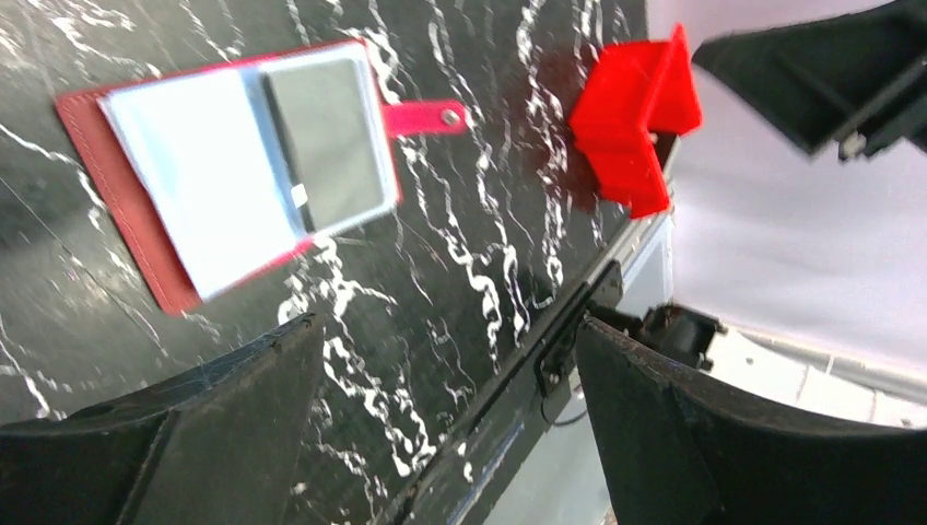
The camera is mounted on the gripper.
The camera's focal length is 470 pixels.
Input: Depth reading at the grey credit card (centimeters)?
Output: 24.8
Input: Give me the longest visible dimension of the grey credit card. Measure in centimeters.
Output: 8.9
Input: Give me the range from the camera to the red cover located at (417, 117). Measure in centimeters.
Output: 31.8
